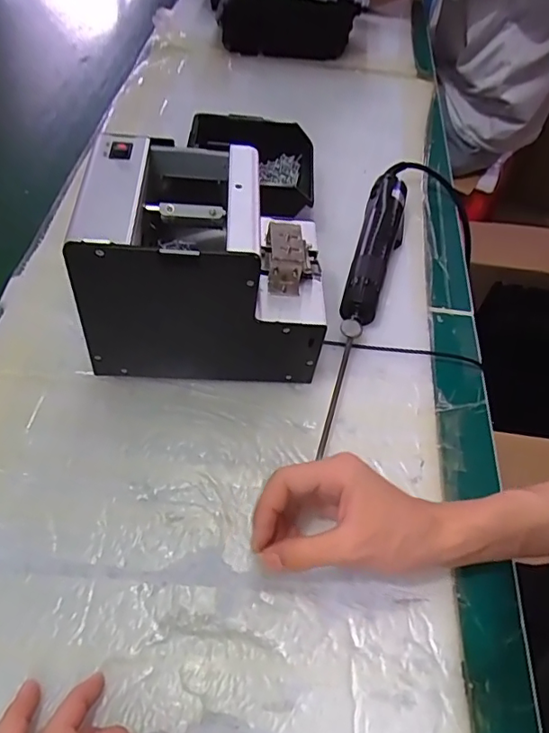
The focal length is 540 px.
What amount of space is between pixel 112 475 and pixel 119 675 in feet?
0.432

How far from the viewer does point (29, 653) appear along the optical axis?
0.325 metres

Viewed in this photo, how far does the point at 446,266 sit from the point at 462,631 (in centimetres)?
36.2

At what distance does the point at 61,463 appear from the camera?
399mm

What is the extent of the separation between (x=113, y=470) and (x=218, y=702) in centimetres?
16.9

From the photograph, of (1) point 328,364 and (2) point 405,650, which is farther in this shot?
(1) point 328,364

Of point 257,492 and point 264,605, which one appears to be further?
point 257,492

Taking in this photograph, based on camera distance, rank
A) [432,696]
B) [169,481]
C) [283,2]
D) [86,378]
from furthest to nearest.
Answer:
[283,2], [86,378], [169,481], [432,696]

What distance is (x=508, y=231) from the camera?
116.5cm

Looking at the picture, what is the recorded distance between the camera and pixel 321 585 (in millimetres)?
362

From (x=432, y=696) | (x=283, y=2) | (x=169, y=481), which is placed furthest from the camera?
(x=283, y=2)

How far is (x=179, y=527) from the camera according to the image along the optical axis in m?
0.376

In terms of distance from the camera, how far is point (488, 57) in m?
0.984

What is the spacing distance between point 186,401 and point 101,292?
4.63 inches

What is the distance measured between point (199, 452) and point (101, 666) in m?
0.152

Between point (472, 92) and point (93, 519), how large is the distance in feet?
3.475

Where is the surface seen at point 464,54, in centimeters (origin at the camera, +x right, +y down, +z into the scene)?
(35.9, -58.7, 101.4)

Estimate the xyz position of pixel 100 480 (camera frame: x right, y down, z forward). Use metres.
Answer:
(-0.127, 0.083, 0.393)

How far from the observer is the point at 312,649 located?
0.337 meters

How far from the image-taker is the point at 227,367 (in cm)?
44.1

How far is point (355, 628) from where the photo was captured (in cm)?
34.7

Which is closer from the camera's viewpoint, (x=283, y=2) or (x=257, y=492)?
(x=257, y=492)

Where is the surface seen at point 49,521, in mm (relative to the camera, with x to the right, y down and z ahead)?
(-155, 107, 372)
